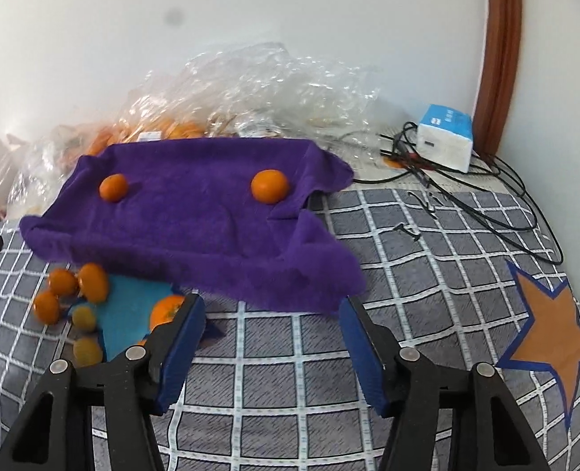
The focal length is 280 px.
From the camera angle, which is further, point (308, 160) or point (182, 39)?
point (182, 39)

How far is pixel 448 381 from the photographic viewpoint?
0.07 m

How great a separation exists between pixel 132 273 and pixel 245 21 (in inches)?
16.53

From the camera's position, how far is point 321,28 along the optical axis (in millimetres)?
364

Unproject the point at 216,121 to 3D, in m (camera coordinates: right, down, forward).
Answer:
(-0.111, -0.176, 0.389)

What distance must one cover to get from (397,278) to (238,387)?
157 millimetres

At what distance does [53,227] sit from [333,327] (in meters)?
0.34

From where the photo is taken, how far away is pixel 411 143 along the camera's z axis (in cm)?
41.7

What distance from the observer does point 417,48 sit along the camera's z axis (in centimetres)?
37.5

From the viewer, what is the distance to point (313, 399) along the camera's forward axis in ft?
0.53

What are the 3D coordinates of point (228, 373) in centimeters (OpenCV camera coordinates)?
(-4.3, 9.9, 17.5)

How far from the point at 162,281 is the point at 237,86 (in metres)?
0.33

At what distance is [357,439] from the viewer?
5.47 inches

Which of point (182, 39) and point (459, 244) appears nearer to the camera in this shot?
point (459, 244)

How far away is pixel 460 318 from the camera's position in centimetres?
19.0

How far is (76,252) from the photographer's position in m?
0.22

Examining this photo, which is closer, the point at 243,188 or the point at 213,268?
the point at 213,268

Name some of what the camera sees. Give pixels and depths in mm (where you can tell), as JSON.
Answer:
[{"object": "grey checked worktop", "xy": [288, 377], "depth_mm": 174}, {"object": "orange star", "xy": [548, 327]}, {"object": "blue sheet", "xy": [132, 310], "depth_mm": 209}, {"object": "purple cloth", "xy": [199, 229], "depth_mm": 272}, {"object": "white-and-blue box", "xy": [445, 137], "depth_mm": 335}]
